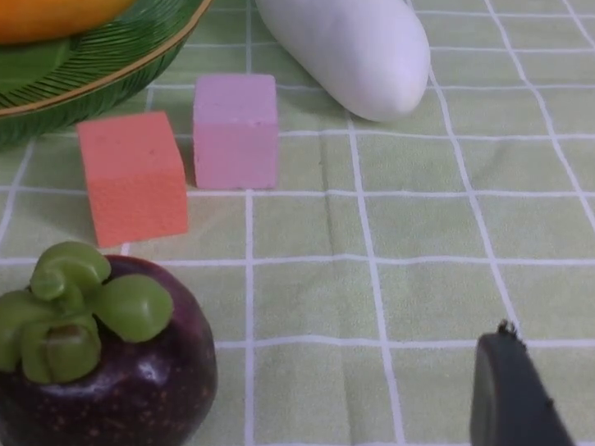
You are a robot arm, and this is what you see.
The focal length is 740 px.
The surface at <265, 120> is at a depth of 29.2 centimeters.
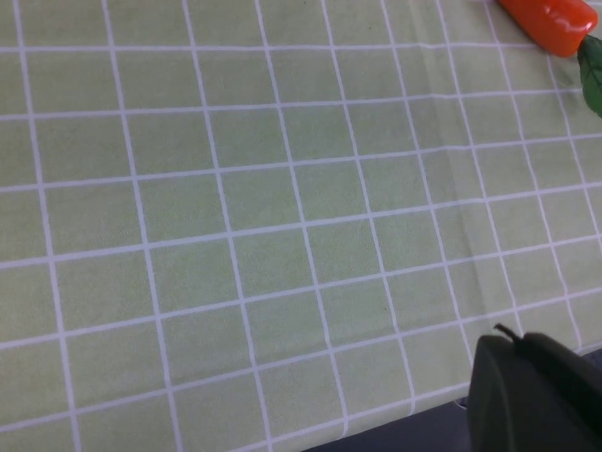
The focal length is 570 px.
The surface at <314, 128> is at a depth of 36.5 centimeters.
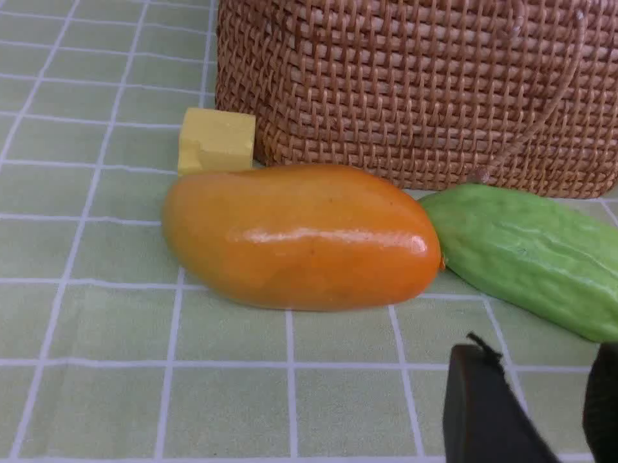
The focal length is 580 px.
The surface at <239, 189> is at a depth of 23.1 centimeters.
